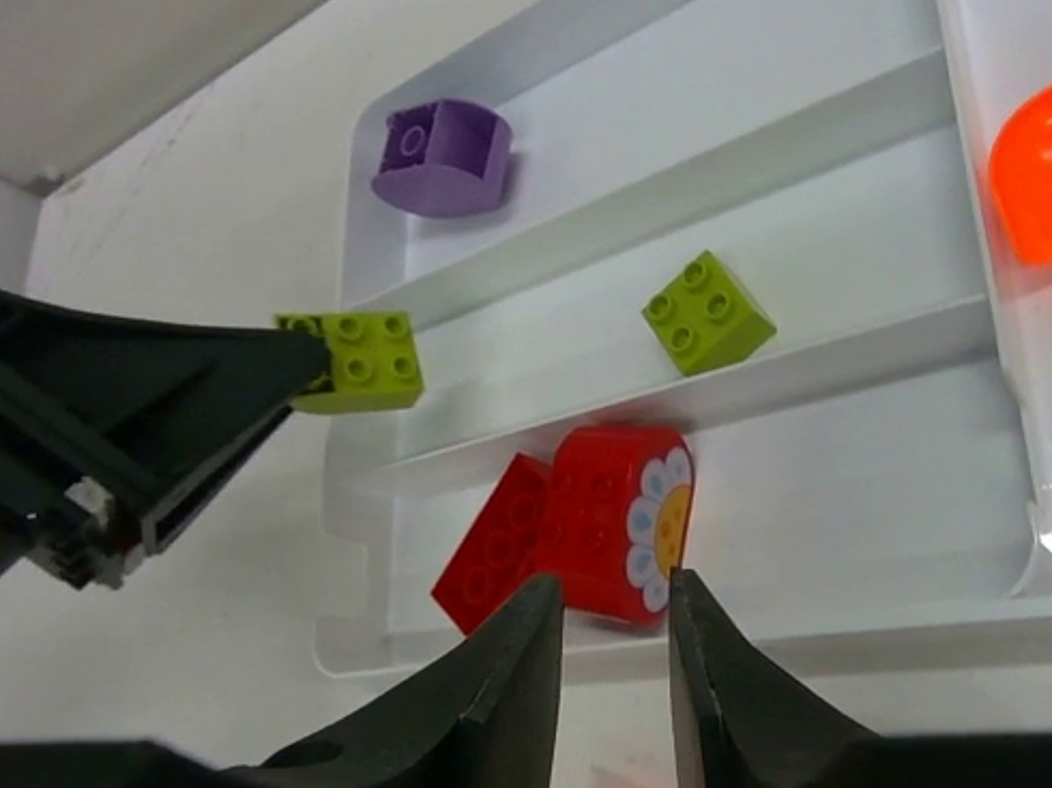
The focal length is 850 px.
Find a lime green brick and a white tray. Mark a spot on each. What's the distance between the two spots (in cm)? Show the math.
Lime green brick: at (705, 318), depth ≈ 27.9 cm
White tray: at (971, 436), depth ≈ 24.2 cm
Gap in the image plane ≈ 8.4 cm
Depth gap = 27.9 - 24.2 = 3.7 cm
Straight-line distance = √(gap in the image plane² + depth gap²) = √(8.4² + 3.7²) = 9.2 cm
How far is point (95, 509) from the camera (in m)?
0.22
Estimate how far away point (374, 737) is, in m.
0.08
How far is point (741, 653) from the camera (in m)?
0.10
